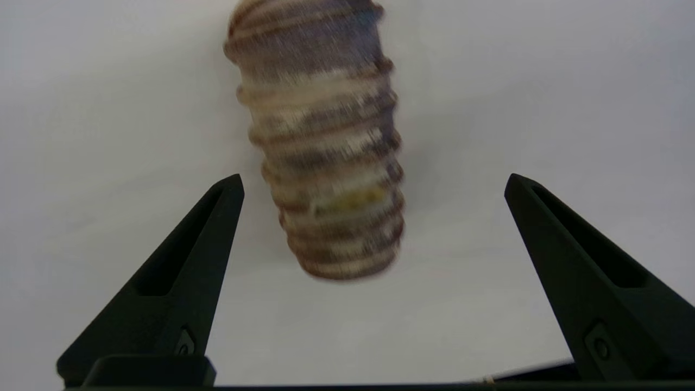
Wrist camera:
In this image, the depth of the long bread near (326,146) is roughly 0.144 m.
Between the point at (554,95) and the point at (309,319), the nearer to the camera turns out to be the point at (554,95).
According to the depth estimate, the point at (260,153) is 0.192 m from the camera.
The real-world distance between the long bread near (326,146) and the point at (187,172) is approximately 0.096 m.
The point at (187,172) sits 0.195 m from the camera.
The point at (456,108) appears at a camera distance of 0.187 m.
